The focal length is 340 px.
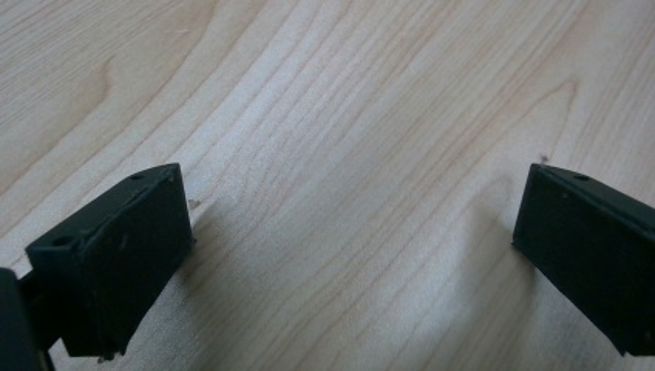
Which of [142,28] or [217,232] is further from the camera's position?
[142,28]

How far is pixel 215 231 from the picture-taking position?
103 mm

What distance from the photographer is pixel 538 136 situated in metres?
0.117

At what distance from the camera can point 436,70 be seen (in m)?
0.127

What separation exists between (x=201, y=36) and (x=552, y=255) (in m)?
0.140

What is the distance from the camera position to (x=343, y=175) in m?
0.110

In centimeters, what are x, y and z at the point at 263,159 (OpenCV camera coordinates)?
(-2.1, -0.8, 11.3)

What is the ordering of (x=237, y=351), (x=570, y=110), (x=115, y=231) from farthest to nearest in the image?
(x=570, y=110) > (x=237, y=351) > (x=115, y=231)

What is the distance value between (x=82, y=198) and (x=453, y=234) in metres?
0.118

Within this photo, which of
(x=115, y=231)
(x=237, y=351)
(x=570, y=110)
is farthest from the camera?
(x=570, y=110)

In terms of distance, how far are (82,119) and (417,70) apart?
4.88 inches

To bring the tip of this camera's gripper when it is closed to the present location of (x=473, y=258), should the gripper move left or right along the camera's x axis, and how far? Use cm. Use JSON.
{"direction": "right", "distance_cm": 3.4}

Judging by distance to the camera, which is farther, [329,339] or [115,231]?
[329,339]

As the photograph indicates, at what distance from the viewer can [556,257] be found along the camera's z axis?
0.076 metres

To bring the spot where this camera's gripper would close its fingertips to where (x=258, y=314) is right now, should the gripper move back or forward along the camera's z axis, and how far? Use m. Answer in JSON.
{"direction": "back", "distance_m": 0.019}

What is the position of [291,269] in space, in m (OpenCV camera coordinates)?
(-0.010, 0.025, 0.099)

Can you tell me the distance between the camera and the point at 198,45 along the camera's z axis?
0.132 metres

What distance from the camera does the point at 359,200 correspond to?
0.352 feet

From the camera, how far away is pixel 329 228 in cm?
10.4

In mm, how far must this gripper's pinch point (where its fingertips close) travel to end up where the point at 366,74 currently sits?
50

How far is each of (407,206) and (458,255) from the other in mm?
21

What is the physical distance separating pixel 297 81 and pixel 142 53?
0.206ft

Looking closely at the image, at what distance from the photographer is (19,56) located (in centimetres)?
13.0

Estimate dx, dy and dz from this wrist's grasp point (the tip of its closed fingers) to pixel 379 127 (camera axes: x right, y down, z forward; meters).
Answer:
(0.008, -0.027, 0.005)

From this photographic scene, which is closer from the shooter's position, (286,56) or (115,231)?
(115,231)

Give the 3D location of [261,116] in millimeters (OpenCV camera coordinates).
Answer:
(-23, -24, 119)

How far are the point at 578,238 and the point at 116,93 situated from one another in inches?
5.84
